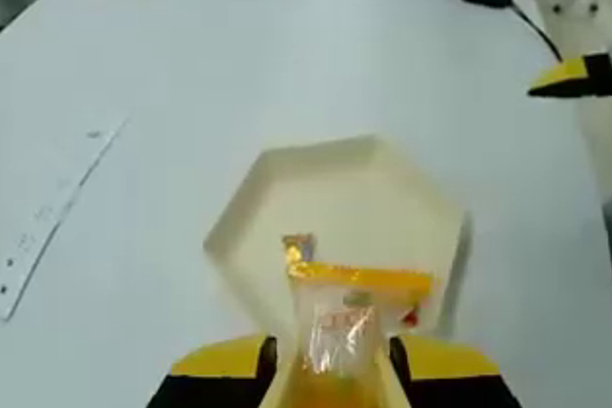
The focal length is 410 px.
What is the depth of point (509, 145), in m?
0.428
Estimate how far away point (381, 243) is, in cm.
35.5
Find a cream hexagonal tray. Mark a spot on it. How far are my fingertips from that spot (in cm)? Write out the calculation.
Where the fingertips would meet: pixel (319, 320), depth ~ 12.4 cm
Cream hexagonal tray: pixel (371, 211), depth ~ 37.8 cm
Ahead = object depth - fingertip depth = 37.8 - 12.4 = 25.4 cm
Right of the fingertips ~ 4.2 cm
Down from the fingertips ~ -0.4 cm
Straight-line distance = sqrt(ahead**2 + right**2 + down**2) = sqrt(25.4**2 + 4.2**2 + (-0.4)**2) = 25.7 cm
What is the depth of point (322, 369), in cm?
11.1
